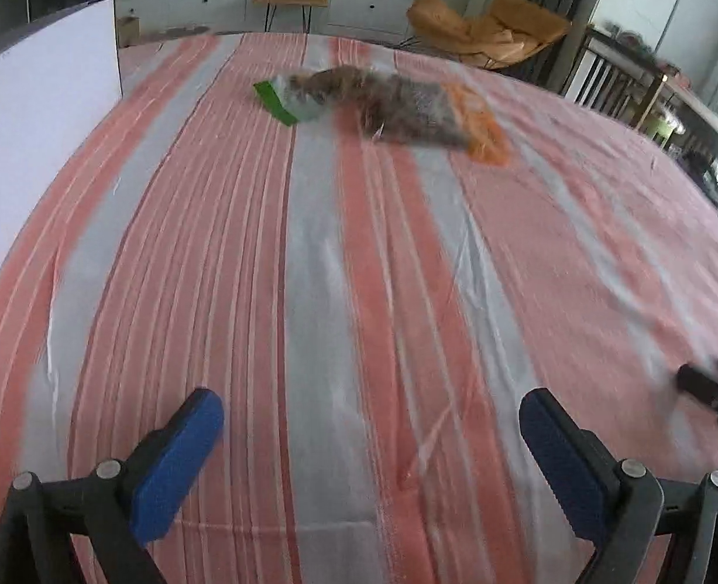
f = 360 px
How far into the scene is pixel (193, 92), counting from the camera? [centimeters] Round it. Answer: 29 cm
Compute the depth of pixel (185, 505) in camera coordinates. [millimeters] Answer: 105 mm
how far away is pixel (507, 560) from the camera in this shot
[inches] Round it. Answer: 4 in
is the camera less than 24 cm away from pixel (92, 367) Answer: yes
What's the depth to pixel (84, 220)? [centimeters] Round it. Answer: 17 cm
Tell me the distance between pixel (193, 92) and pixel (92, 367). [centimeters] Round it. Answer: 28 cm
